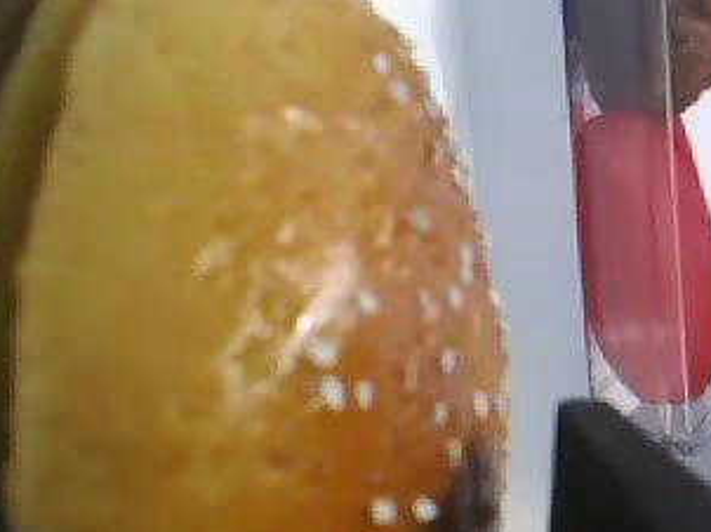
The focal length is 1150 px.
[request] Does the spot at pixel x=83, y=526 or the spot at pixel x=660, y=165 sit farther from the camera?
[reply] spot at pixel x=660, y=165
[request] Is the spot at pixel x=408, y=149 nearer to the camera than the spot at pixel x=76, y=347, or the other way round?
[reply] spot at pixel x=76, y=347
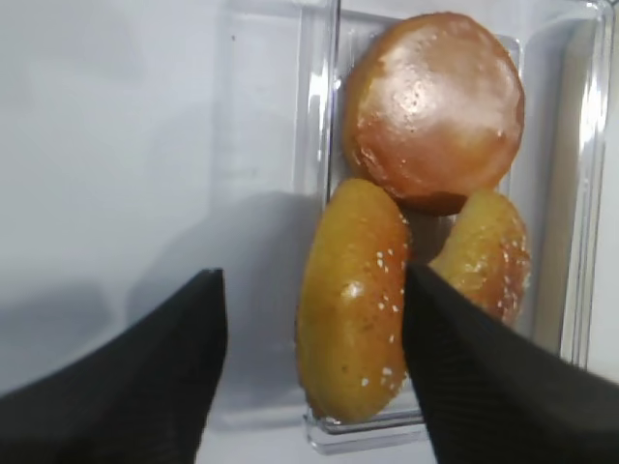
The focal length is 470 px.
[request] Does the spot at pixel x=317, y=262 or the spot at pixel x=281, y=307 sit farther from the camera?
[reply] spot at pixel x=281, y=307
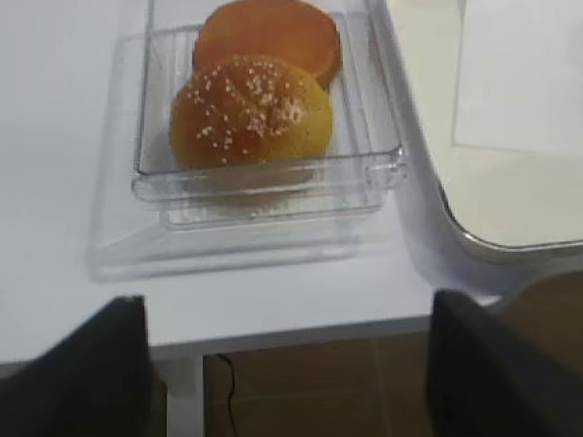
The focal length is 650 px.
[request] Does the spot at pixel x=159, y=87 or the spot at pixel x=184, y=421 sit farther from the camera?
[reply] spot at pixel x=184, y=421
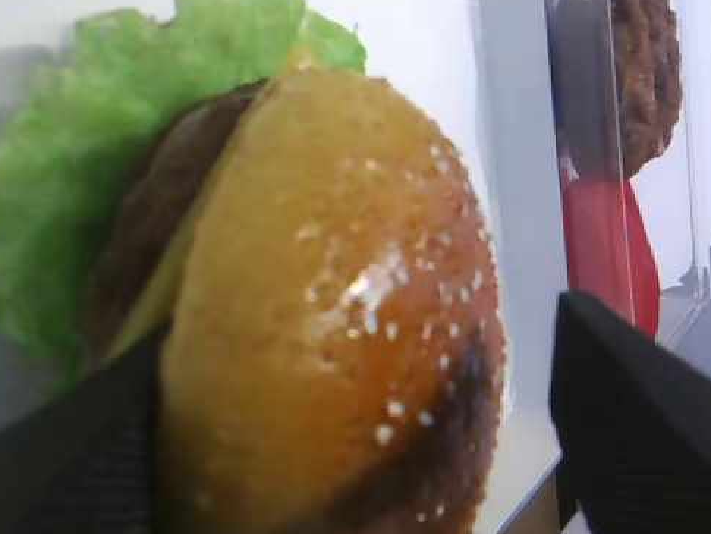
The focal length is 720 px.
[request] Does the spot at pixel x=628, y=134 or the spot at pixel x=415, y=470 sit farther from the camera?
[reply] spot at pixel x=628, y=134
